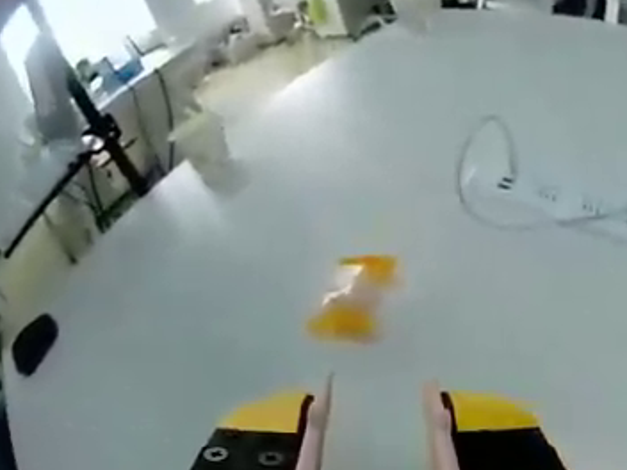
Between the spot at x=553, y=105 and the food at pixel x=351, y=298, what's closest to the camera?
The food at pixel x=351, y=298.
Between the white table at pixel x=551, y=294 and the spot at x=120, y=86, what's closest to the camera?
The white table at pixel x=551, y=294.
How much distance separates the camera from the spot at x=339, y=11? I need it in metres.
3.146 metres.
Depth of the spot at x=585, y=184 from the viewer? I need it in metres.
0.280 metres.
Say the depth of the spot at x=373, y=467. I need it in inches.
7.9 inches.
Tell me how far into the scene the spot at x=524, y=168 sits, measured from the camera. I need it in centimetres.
32.3 centimetres.
